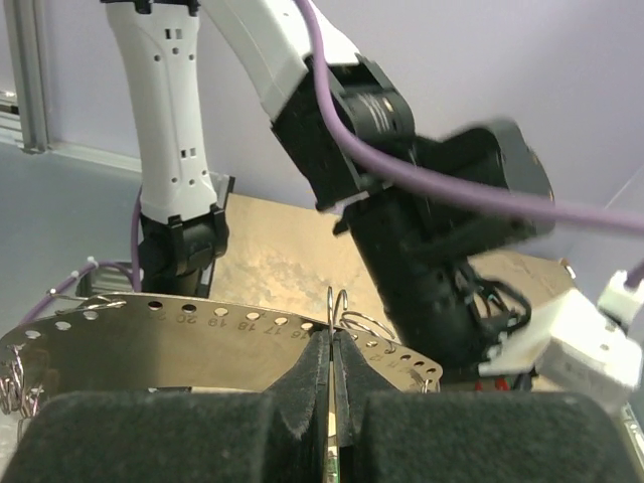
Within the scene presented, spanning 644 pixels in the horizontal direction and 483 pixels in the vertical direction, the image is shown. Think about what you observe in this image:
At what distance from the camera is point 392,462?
0.03 meters

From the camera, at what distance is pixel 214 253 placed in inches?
19.24

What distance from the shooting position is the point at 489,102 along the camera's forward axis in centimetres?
72.1

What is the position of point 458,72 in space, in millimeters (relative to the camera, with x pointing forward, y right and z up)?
(688, 217, 268)

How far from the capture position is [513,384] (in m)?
0.24

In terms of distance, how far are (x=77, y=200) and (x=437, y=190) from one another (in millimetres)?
591

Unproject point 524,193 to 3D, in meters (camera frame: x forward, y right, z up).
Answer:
(0.214, 0.101, 0.024)

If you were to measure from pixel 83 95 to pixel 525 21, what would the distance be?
2.233 ft

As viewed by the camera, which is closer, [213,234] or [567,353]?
[567,353]

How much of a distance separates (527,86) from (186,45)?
56.5 cm

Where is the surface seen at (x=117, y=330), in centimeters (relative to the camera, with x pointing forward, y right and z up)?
(14.9, -6.9, -3.0)

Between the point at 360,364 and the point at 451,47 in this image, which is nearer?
the point at 360,364

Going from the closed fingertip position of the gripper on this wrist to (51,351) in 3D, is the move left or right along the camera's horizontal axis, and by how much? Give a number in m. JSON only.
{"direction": "left", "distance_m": 0.094}

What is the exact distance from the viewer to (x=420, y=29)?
64.3cm

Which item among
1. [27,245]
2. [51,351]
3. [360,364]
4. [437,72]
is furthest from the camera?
[437,72]

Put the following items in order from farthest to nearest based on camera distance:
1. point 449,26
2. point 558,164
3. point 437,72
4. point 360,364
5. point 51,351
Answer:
1. point 558,164
2. point 437,72
3. point 449,26
4. point 51,351
5. point 360,364

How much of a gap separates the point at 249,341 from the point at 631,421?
1.694ft

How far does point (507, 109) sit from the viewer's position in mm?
732

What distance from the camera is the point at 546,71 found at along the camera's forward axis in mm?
693

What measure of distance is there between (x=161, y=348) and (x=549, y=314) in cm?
20.2

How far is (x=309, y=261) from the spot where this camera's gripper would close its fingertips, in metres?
0.55

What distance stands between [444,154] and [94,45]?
2.011ft

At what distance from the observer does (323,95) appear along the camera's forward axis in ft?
0.80

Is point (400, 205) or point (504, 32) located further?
point (504, 32)

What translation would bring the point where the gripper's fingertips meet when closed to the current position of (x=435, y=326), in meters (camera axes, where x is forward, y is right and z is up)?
(0.112, 0.064, -0.023)

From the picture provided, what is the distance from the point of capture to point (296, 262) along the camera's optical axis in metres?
0.68

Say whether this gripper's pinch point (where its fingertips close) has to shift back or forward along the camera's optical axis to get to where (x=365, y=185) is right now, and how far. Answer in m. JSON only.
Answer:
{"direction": "forward", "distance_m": 0.105}
